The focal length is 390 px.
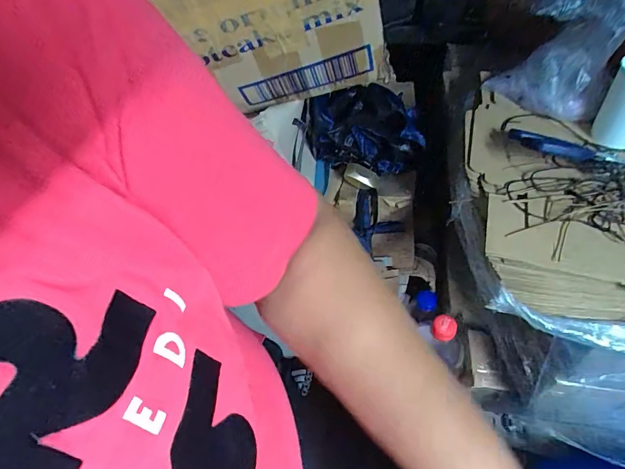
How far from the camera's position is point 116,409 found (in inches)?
4.96

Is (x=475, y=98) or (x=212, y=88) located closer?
(x=212, y=88)

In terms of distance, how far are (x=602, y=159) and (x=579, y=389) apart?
261 millimetres

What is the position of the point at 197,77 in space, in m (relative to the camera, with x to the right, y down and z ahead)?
(-0.059, -0.080, 0.198)

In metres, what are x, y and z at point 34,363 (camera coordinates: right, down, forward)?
(-0.082, 0.038, 0.115)

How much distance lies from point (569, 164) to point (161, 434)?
0.468 m

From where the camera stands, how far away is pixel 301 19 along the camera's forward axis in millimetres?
394

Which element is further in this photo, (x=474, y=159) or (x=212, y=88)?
(x=474, y=159)

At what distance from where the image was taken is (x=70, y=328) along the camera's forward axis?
0.121 m

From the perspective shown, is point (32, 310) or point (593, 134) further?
point (593, 134)

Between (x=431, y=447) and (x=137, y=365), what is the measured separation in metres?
0.157

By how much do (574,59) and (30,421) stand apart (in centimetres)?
57.9

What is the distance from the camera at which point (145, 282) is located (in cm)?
15.2

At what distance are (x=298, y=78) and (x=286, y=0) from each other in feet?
0.319

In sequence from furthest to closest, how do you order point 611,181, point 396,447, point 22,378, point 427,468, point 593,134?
point 593,134 > point 611,181 > point 396,447 > point 427,468 > point 22,378

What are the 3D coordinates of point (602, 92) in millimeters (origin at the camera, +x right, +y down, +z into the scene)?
(330, -162, 441)

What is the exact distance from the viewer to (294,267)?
0.245m

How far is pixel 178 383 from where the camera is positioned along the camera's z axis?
0.471ft

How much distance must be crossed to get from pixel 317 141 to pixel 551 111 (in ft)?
1.003

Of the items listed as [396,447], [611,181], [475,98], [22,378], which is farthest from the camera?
[475,98]

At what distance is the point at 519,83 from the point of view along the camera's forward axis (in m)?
0.507

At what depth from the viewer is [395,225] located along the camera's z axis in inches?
22.40

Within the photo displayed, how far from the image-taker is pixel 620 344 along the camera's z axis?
35.1 cm
